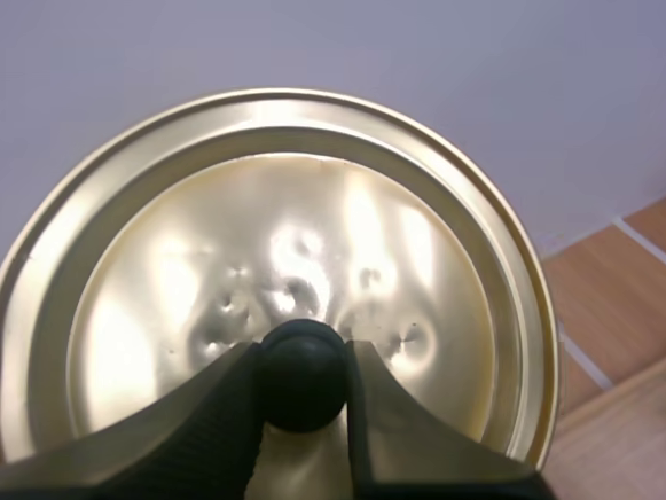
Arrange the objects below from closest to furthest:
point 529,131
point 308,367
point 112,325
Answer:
1. point 308,367
2. point 112,325
3. point 529,131

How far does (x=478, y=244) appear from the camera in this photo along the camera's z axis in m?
0.15

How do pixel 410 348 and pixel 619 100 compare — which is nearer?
pixel 410 348

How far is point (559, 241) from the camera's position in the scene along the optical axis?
18.89 inches

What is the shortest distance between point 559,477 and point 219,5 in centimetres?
39.2

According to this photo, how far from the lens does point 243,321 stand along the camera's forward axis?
0.473 feet

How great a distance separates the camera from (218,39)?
17.8cm

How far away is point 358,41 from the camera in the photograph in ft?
0.67

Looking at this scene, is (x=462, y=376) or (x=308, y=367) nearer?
(x=308, y=367)

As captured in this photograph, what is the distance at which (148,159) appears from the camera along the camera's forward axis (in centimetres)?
14.4

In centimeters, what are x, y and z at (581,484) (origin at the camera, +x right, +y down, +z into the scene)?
(19.4, 18.3, 33.7)

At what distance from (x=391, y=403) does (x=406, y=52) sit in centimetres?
18.8

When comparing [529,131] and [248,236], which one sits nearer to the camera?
[248,236]

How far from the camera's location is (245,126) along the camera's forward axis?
148 millimetres

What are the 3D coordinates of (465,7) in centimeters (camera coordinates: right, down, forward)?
(6.5, -11.9, 21.5)

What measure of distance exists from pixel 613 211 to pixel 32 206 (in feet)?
1.76

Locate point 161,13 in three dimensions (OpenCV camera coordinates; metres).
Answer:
(-0.062, -0.086, 0.163)

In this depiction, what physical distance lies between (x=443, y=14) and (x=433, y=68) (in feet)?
0.09

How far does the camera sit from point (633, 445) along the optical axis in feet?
1.14

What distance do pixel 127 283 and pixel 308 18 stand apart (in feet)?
0.42

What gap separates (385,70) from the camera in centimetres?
22.2

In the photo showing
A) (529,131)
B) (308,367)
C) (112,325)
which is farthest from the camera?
(529,131)

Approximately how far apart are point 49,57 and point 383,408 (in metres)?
0.17
